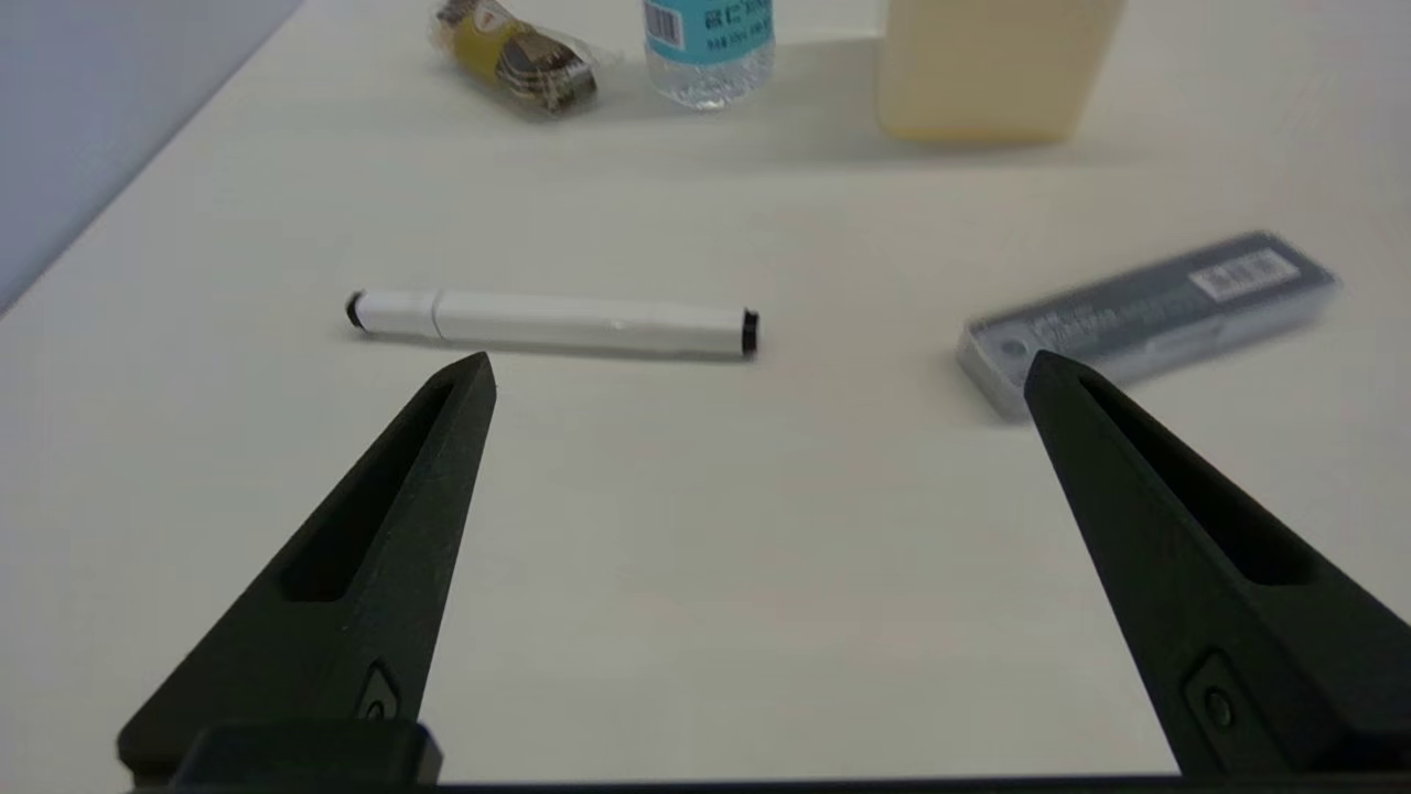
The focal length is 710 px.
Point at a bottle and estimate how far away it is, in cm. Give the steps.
Pixel: (708, 34)
Opposite edges: (646, 55), (773, 55)
Apparent size = 773 - 646 = 127 px
Real size ~ 6.4 cm
Distance = focal length * real size / apparent size = 710 * 6.4 / 127 = 35.8 cm
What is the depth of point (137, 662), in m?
0.195
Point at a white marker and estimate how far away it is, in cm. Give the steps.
Pixel: (512, 321)
Opposite edges: (346, 310), (756, 336)
Apparent size = sqrt((756 - 346)**2 + (336 - 310)**2) = 411 px
Real size ~ 15.4 cm
Distance = focal length * real size / apparent size = 710 * 15.4 / 411 = 26.6 cm
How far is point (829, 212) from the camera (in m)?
0.301
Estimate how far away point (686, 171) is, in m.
0.328
